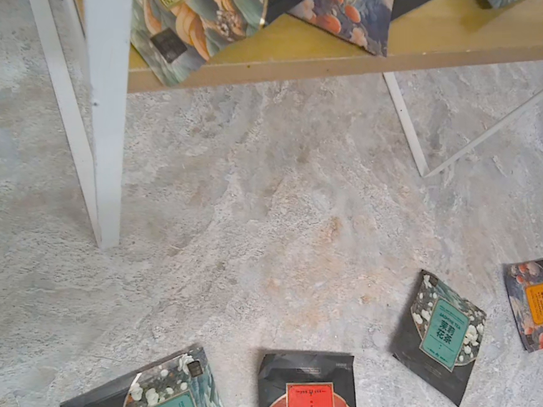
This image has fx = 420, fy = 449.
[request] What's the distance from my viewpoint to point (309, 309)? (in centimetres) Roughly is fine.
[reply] 31 cm
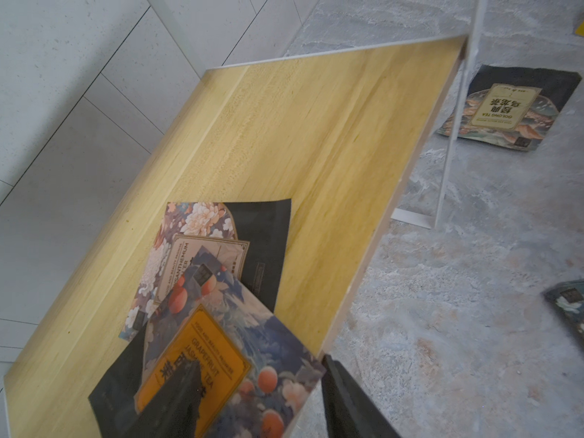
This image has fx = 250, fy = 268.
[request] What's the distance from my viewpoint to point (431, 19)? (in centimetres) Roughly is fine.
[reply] 37 cm
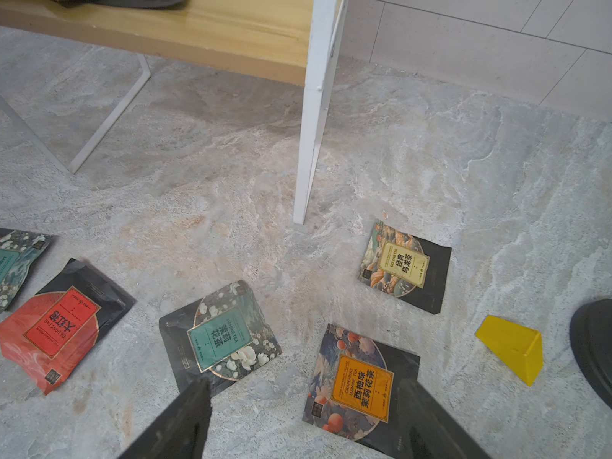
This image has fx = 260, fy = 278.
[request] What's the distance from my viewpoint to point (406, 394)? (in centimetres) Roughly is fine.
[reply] 9 cm
